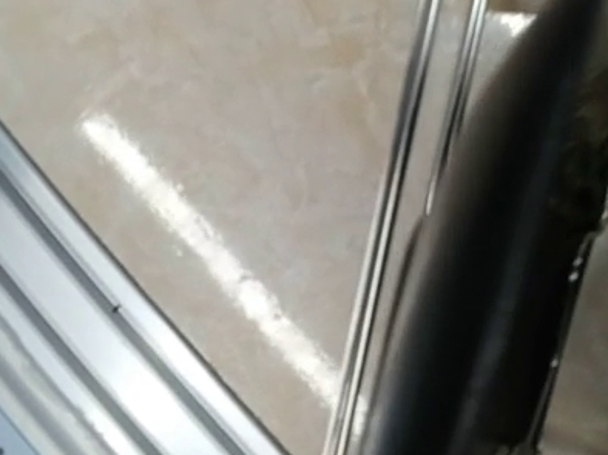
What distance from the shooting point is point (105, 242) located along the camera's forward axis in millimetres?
326

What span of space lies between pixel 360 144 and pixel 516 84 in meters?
0.21

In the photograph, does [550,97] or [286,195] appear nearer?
[550,97]

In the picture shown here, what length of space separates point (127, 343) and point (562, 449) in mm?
184

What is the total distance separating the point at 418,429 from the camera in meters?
0.10

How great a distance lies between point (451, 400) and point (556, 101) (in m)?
0.04

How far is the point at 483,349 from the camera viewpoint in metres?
0.10

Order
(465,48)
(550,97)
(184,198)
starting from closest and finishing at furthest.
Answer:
(550,97) → (465,48) → (184,198)

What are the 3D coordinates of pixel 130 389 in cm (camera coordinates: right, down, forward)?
(-7.4, 6.9, 32.8)

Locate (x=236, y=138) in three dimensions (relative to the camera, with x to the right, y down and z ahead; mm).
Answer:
(-27, -36, 314)

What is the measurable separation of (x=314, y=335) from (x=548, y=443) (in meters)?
0.10

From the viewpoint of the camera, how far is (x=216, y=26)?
31.3 cm

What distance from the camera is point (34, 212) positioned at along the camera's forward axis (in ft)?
1.09

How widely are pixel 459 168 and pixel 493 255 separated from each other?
1.5 cm

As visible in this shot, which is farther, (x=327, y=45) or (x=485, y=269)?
(x=327, y=45)

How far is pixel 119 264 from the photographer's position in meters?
0.33

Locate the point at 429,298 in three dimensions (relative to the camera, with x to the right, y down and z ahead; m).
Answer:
(0.016, 0.009, 0.102)

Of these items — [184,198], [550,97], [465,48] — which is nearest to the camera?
[550,97]

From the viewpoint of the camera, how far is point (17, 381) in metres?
0.34

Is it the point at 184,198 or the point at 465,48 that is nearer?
the point at 465,48

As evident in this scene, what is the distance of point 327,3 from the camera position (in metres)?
0.30

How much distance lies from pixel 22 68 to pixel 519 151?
0.935 ft

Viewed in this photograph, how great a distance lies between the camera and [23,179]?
0.33 metres
